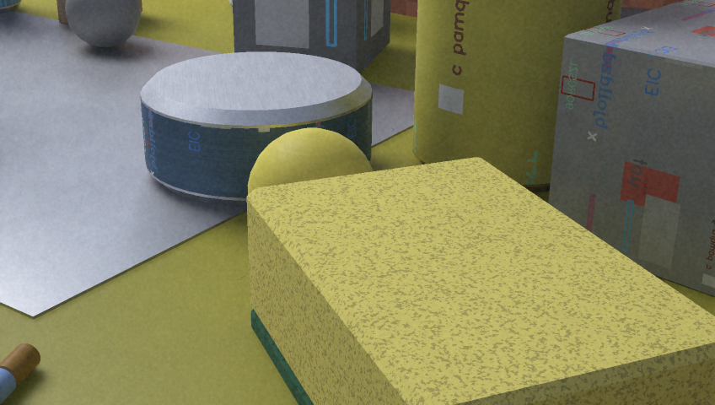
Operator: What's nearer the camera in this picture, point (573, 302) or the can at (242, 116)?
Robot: point (573, 302)
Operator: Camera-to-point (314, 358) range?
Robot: 0.215m
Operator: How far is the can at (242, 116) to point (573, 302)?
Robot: 0.159m
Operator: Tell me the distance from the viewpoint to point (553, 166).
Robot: 0.311m
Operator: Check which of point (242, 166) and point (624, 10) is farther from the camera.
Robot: point (624, 10)
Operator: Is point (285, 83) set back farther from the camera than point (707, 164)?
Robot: yep
